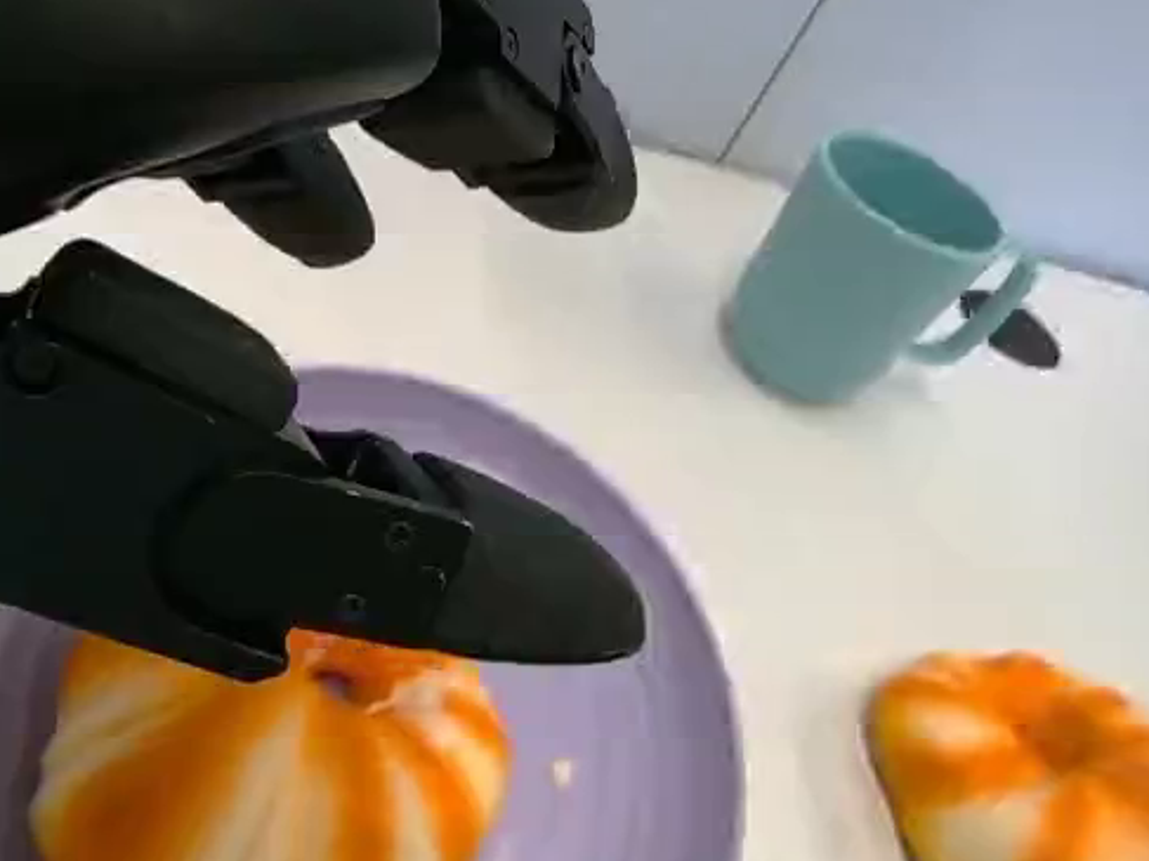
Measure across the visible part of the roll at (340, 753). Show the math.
Actual size ≈ 10.8 cm
Endpoints: (46, 753), (508, 753)
Apparent size = 508 − 46 = 462 px
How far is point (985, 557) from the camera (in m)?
0.377
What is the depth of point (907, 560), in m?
0.363
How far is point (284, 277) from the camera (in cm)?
37.1
